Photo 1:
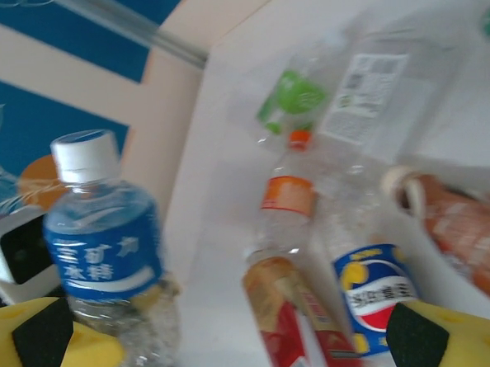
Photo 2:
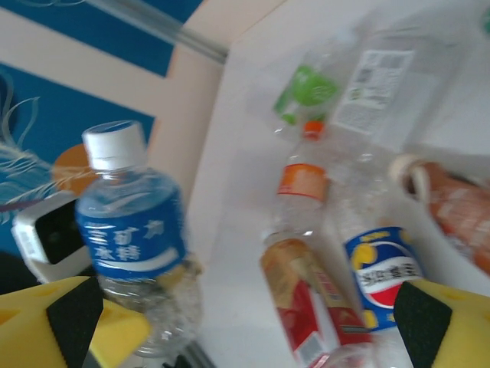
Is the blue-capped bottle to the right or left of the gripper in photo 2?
Left.
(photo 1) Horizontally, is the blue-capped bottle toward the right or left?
Left.
